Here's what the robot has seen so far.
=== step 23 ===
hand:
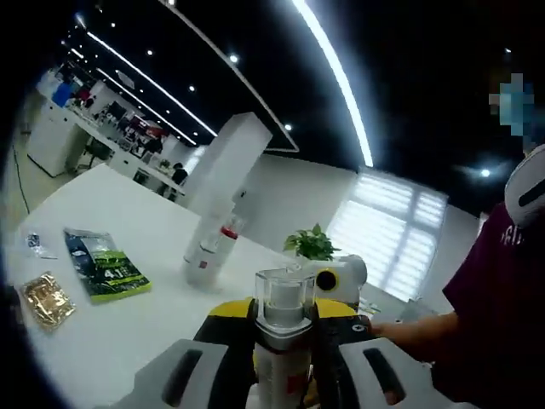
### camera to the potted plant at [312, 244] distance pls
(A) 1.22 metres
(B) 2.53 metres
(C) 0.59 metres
A

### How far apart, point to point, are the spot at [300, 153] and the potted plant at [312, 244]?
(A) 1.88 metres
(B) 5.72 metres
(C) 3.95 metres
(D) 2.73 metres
D

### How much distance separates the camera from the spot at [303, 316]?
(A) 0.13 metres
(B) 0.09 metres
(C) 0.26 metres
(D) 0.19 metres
B

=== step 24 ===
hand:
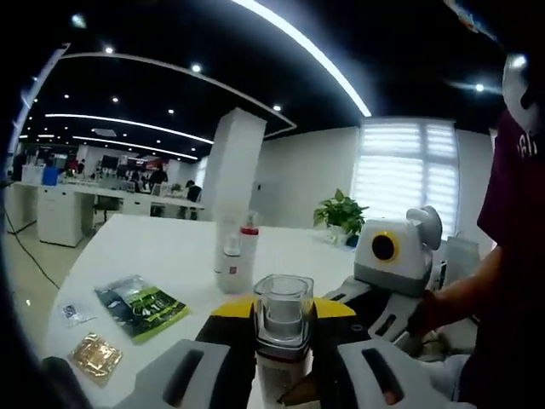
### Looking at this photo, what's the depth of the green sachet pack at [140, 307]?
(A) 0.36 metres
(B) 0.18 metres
B

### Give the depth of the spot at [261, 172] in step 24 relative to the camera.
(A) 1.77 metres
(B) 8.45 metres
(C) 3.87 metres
C

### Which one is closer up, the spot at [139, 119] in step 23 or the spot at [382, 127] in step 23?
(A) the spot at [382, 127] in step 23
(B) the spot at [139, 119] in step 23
A

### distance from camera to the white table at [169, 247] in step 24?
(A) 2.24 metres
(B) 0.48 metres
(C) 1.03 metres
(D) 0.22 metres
B

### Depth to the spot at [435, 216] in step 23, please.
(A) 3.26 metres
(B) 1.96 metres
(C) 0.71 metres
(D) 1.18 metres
B

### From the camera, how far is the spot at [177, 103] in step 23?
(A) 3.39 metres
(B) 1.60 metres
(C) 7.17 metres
A

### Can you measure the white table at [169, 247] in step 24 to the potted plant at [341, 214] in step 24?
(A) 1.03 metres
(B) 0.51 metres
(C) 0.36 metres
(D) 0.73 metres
A

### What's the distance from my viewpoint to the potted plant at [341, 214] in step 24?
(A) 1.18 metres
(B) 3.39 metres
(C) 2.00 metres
A

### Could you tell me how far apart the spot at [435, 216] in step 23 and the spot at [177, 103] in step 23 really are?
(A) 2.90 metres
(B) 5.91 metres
B

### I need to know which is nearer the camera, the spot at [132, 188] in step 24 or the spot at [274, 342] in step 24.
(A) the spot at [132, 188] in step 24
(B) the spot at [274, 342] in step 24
B

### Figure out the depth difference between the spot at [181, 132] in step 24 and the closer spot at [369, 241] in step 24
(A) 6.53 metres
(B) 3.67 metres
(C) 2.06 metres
B

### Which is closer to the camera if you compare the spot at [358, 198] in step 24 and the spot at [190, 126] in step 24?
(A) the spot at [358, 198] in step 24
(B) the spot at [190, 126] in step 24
A

